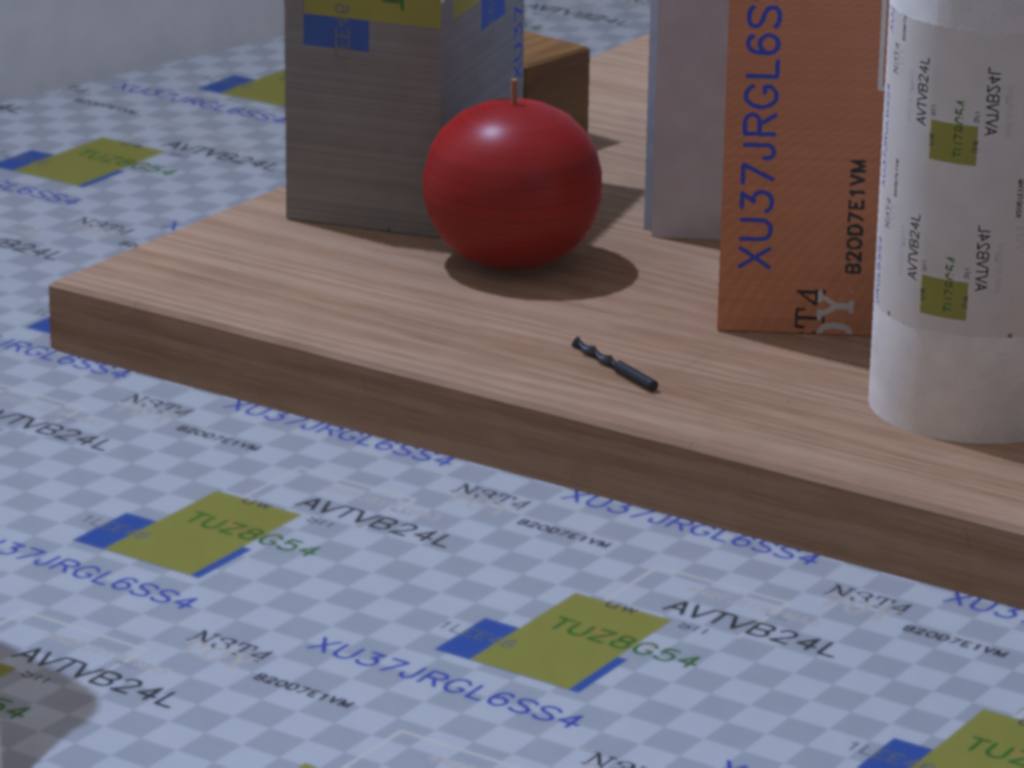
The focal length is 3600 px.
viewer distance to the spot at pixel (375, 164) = 1.47 meters
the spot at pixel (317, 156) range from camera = 1.48 meters
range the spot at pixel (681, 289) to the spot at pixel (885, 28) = 0.15 meters
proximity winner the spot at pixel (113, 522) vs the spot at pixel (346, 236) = the spot at pixel (346, 236)
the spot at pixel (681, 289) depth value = 1.42 meters
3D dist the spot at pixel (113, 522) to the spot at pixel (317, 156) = 1.62 meters
